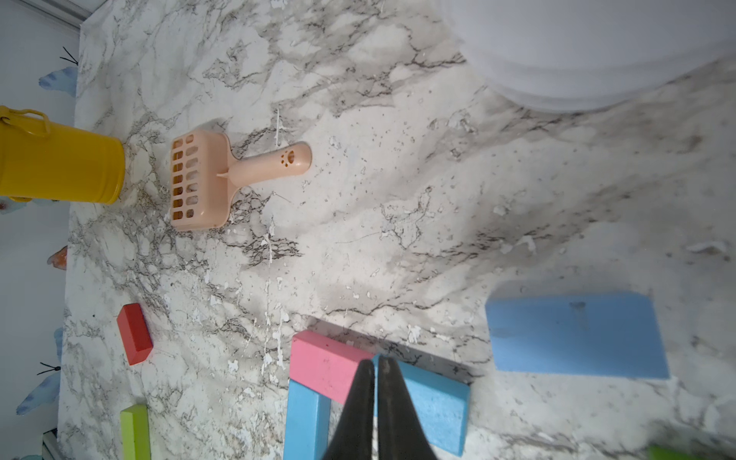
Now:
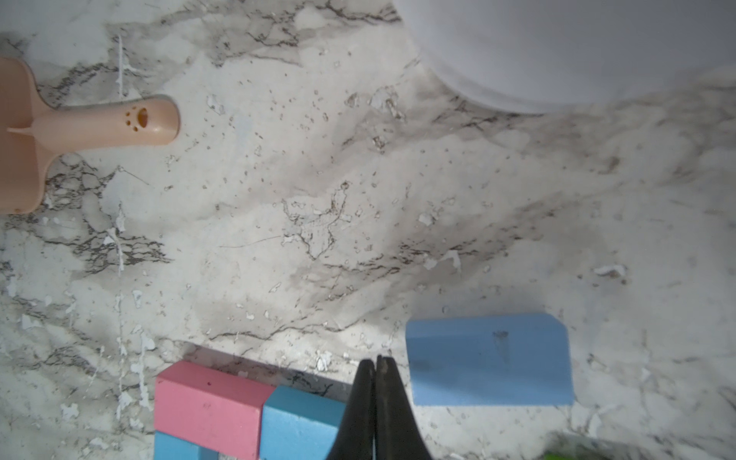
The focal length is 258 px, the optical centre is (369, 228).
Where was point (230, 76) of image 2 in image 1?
[345, 122]
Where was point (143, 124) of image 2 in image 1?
[291, 161]
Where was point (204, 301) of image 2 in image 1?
[323, 284]
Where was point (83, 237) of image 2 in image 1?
[249, 241]
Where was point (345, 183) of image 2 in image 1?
[429, 187]
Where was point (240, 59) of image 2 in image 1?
[352, 109]
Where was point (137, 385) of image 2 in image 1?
[275, 349]
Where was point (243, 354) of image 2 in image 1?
[350, 327]
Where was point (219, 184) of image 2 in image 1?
[336, 197]
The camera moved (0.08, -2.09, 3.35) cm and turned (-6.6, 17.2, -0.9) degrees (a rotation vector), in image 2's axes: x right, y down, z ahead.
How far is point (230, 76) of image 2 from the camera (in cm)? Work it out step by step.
Match in image 1: (345, 122)
Lens distortion: small, but non-square pixels can throw off triangulation
Estimated depth ≈ 12.8 cm
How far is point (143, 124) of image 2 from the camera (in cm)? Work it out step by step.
Match in image 1: (291, 161)
Lens distortion: small
Without the rotation = (291, 161) rotated by (6.6, -17.2, 0.9) degrees = (191, 112)
Parallax in x = 191 - 143 = 48 px
Pixels from centre = 191 - 369 = -178 px
Depth = (focal length · move right - pixels from centre · move ahead) / parallax = (258 · 0.08 - (-178) · 3.35) / 48 = (20.64 - (-596.3)) / 48 = 616.94 / 48 = 12.9 cm
